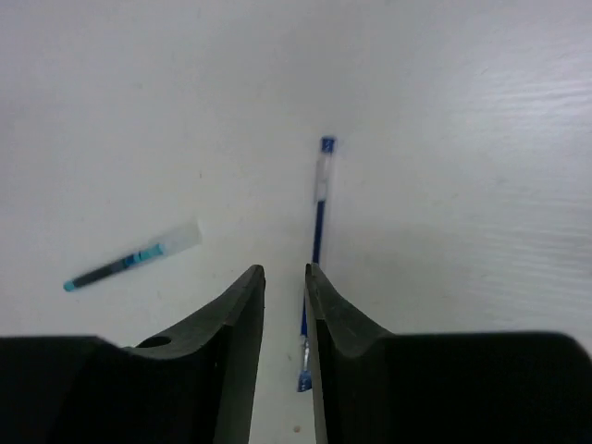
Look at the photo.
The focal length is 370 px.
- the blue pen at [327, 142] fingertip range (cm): 8.8
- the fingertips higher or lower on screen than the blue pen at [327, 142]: lower
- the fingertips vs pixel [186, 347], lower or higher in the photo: higher
